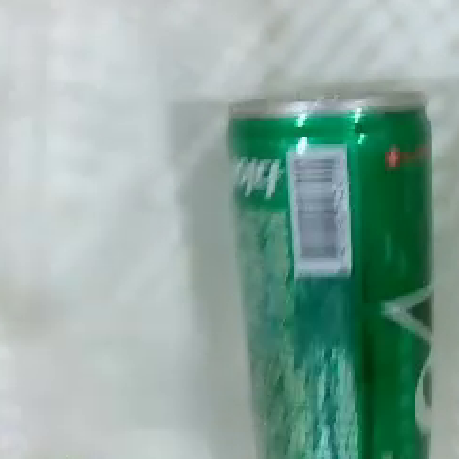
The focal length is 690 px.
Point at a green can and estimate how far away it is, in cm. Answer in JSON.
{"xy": [334, 173], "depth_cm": 15.0}
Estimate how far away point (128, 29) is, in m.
0.185
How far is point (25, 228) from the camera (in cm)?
20.3
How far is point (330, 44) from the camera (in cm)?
18.9
